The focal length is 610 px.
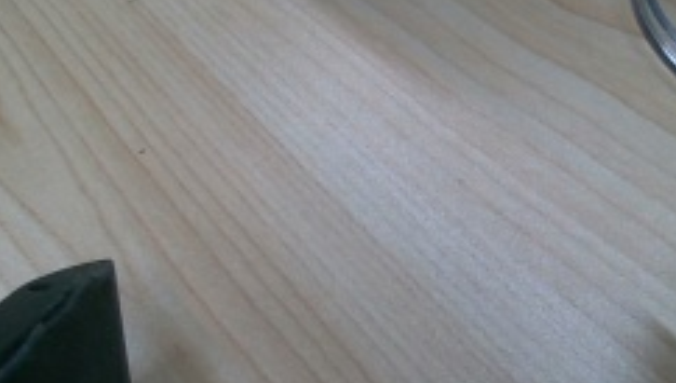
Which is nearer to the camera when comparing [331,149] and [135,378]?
[135,378]

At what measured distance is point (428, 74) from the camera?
12.7cm

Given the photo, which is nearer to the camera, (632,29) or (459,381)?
(459,381)

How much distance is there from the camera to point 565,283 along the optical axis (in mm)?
102

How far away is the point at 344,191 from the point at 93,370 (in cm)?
5.5

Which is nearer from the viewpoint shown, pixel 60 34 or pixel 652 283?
pixel 652 283

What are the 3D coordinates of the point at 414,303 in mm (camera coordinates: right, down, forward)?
(13, 19, 101)

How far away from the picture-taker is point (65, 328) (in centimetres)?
6.9

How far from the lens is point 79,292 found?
0.073 metres

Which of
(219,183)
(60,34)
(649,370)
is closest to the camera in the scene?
(649,370)

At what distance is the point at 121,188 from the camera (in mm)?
116

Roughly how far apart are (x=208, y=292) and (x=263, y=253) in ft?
0.038

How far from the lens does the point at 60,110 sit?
0.126 m

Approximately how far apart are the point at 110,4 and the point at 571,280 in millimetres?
114

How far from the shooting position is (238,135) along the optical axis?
12.1cm

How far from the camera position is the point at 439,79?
0.413 feet

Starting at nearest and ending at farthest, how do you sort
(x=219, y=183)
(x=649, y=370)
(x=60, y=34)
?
(x=649, y=370) < (x=219, y=183) < (x=60, y=34)

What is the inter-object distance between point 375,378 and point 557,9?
9.1 centimetres

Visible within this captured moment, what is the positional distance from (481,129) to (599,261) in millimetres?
33

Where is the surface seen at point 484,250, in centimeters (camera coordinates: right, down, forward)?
(2.6, 1.0, 10.6)

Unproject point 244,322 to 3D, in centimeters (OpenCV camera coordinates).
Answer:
(-1.6, 2.2, 10.1)

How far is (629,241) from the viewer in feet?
0.346
